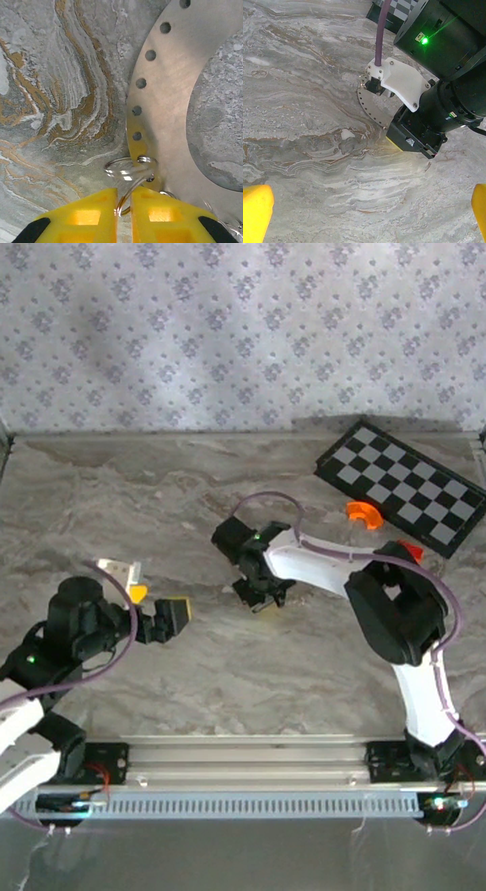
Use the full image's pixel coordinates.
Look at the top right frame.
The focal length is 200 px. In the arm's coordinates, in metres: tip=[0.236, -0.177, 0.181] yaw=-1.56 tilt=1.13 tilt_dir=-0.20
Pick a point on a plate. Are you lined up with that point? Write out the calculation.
Plate: at (369, 104)
Where the gripper would land, going straight down: (310, 237)
Gap right in the picture: about 0.065 m
Gap up in the picture: about 0.210 m
Picture right, in the arm's axes = (cos(yaw), sin(yaw)) = (cos(-1.56), sin(-1.56)) = (0.011, -1.000)
Picture up, in the arm's axes = (-sin(yaw), cos(yaw)) = (1.000, 0.011)
Move = gap right * picture right + gap up * picture up = 0.065 * (0.011, -1.000) + 0.210 * (1.000, 0.011) = (0.211, -0.063) m
Goal = tip + move = (0.236, -0.177) + (0.211, -0.063) = (0.447, -0.240) m
Distance to move = sqrt(0.211^2 + (-0.063)^2) = 0.220 m
Lined up (within 0.02 m)? 0.220 >= 0.02, so no
